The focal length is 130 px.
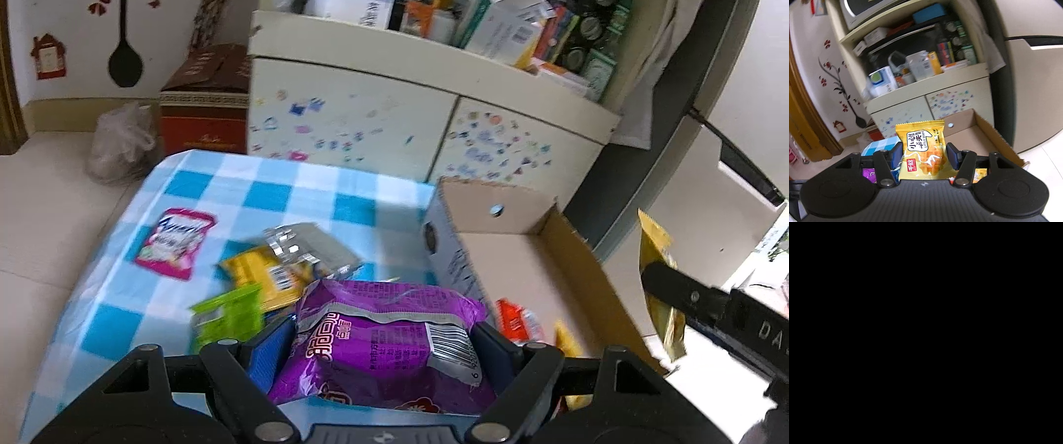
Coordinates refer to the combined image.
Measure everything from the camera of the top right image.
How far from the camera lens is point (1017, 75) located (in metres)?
0.329

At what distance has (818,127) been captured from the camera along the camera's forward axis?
3.411 ft

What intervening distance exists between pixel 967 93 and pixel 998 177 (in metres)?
0.460

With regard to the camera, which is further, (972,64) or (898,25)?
(898,25)

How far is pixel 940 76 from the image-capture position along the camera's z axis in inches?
17.85

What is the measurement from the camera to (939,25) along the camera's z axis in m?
0.430

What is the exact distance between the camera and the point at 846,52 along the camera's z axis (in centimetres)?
43.9

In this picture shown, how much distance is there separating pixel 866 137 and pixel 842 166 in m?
1.003

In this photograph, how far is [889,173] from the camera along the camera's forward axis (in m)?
0.064

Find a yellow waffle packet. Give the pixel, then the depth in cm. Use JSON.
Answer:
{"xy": [924, 148], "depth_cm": 13.6}

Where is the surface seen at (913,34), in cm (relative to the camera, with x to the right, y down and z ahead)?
(-4.5, -34.0, 46.7)

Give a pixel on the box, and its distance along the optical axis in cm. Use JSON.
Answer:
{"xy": [974, 134], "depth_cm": 39.6}

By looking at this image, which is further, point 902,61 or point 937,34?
point 902,61

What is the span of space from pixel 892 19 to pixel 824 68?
94.5cm

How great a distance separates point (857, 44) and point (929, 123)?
0.617 meters

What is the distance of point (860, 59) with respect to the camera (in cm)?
53.5

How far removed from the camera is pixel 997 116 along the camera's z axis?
66.0 centimetres

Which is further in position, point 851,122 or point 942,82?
point 851,122

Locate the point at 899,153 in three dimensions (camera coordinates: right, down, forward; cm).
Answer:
(-2.5, 3.9, 12.3)
